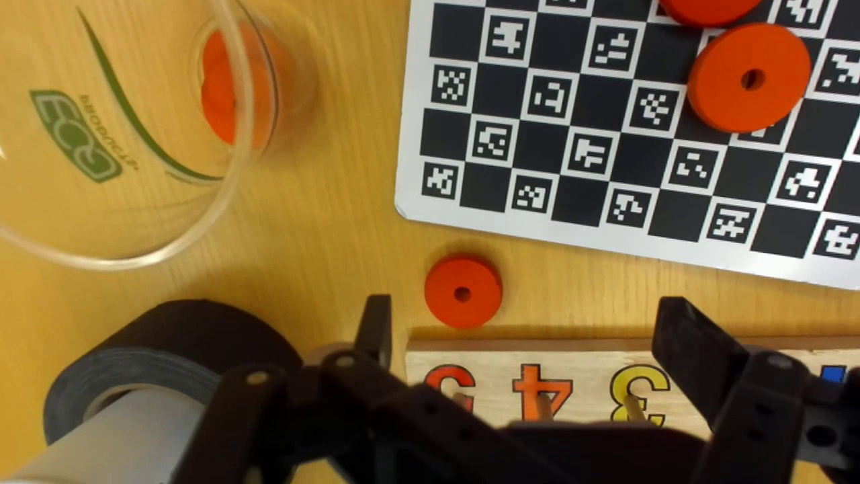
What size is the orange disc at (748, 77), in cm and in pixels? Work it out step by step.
Physical size ≈ 3.7 cm
Edge pixels: (712, 41), (786, 114)
Size in pixels = sqrt((786 - 712)^2 + (114 - 41)^2) = 104 px
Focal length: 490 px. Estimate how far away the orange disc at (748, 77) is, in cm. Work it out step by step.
Distance = focal length * physical size / size in pixels = 490 * 3.7 / 104 = 17.4 cm
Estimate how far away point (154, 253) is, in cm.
13.0
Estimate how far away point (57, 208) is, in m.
0.143
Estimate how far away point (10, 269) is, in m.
0.268
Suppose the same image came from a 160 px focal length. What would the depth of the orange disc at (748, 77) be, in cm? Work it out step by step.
Distance = focal length * physical size / size in pixels = 160 * 3.7 / 104 = 5.7 cm
